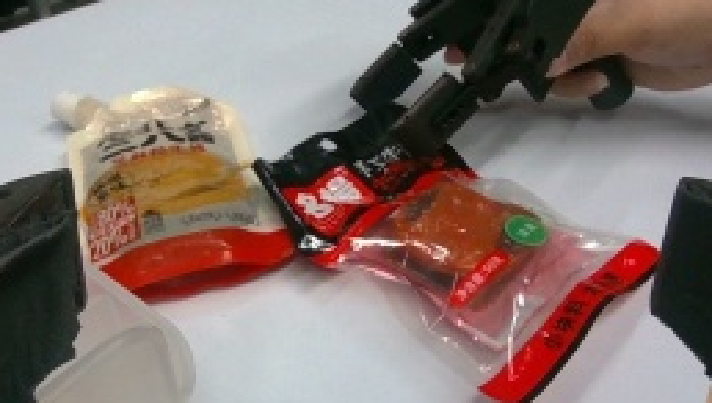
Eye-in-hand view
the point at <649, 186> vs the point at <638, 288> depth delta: 0.061 meters.
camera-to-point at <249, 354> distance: 0.217 meters.
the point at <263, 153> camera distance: 0.322 meters.
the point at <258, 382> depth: 0.208 meters.
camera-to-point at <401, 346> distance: 0.225 meters.
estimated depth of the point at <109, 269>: 0.230 meters.
